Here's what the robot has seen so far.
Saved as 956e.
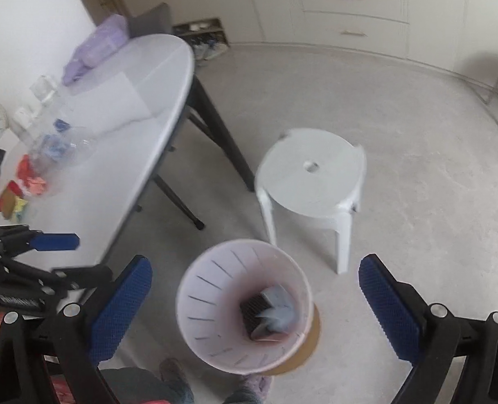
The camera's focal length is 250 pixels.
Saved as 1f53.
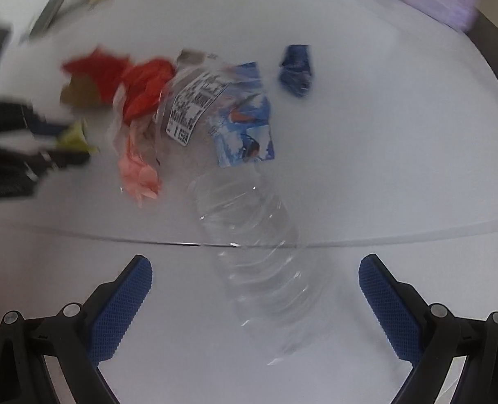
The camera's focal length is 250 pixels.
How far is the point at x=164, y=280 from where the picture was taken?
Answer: The range from the camera to the point at x=164, y=280 is 7.3 inches.
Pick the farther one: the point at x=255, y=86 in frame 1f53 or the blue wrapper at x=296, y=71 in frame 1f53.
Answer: Of the two, the point at x=255, y=86 in frame 1f53 and the blue wrapper at x=296, y=71 in frame 1f53, the farther is the blue wrapper at x=296, y=71 in frame 1f53.
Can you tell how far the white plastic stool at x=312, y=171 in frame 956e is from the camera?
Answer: The distance from the camera to the white plastic stool at x=312, y=171 in frame 956e is 24.6 inches.
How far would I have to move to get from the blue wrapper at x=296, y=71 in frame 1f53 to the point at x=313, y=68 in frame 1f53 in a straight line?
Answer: The distance separating the blue wrapper at x=296, y=71 in frame 1f53 and the point at x=313, y=68 in frame 1f53 is roughly 1.8 inches.
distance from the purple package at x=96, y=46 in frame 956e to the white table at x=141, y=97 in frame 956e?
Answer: Between the purple package at x=96, y=46 in frame 956e and the white table at x=141, y=97 in frame 956e, the distance is 22.7 inches.
